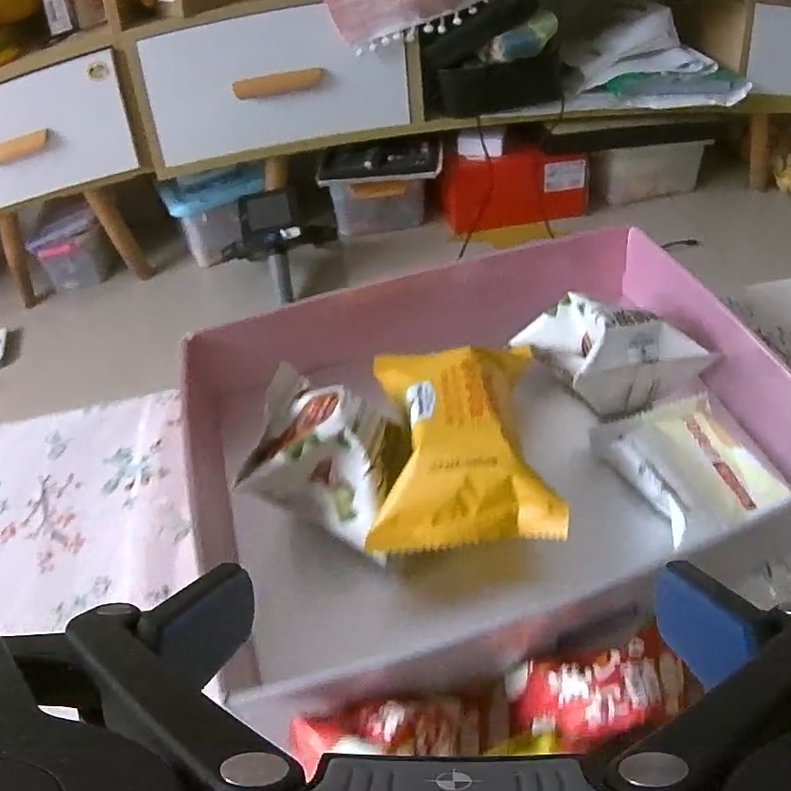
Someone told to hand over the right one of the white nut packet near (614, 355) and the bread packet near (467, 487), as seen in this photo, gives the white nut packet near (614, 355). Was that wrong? no
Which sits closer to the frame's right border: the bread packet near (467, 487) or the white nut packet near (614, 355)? the white nut packet
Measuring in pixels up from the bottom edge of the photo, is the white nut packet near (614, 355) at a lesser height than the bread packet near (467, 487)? no
